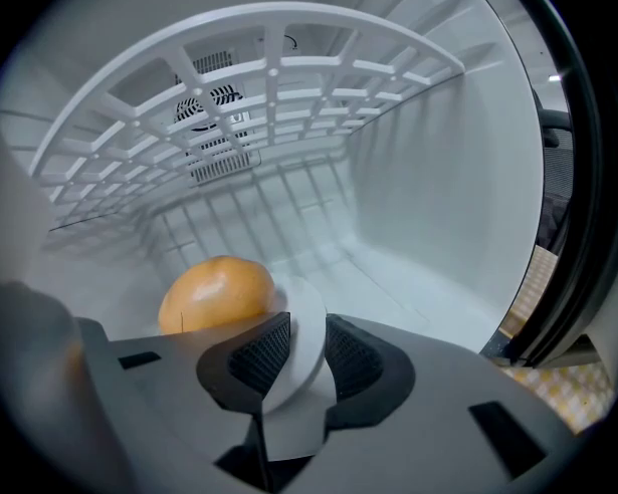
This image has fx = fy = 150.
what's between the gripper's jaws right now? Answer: a white, curved, plate-like object
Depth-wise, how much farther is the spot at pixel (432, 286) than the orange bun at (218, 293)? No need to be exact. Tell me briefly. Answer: Estimated 37 mm.
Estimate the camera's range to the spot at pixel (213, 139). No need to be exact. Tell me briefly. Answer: Roughly 91 mm from the viewpoint.
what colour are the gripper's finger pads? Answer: black or dark grey
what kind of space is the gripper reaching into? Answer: It's inside a white compartment that looks like a small fridge, with a slotted rack above.
